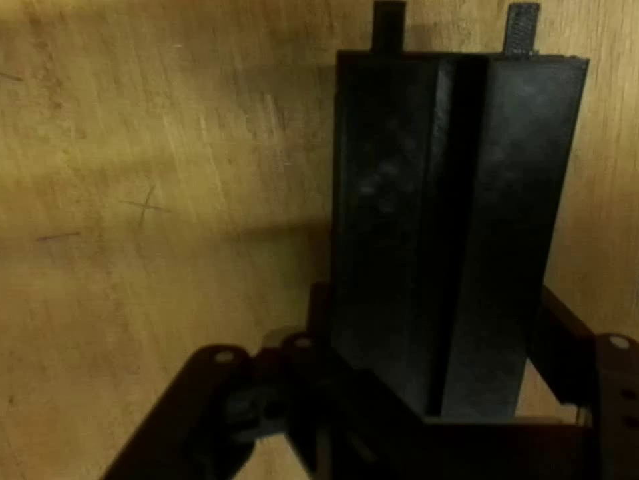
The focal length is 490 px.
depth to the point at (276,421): 118 millimetres
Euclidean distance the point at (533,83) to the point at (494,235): 42 millimetres
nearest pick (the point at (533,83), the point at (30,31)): The point at (533,83)
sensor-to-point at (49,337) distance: 214 millimetres
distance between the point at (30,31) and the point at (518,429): 196 millimetres
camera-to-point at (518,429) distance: 91 millimetres
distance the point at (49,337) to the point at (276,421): 142 millimetres
